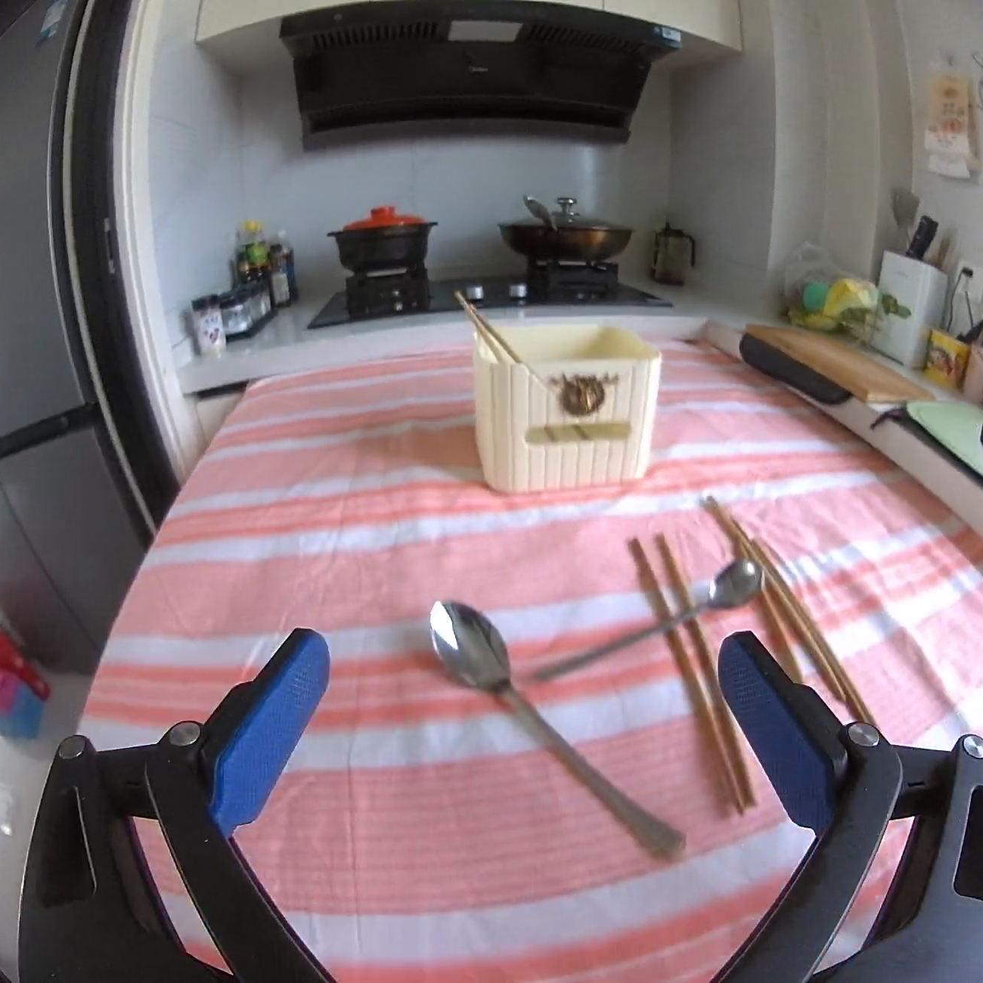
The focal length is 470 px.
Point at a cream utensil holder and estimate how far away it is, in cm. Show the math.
Location: (569, 417)
Opposite edges: (476, 410), (655, 406)
Size in the image = √((655 − 476)² + (410 − 406)²) = 179 px
Actual size ≈ 16.0 cm
Distance = focal length × actual size ÷ size in the image = 470 × 16.0 ÷ 179 = 42.0 cm
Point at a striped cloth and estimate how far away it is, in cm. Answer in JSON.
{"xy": [417, 841], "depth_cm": 18.1}
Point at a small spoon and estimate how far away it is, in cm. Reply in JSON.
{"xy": [468, 643], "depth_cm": 27.1}
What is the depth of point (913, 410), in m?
0.471
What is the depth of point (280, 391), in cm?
65.5
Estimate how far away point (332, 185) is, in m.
0.986
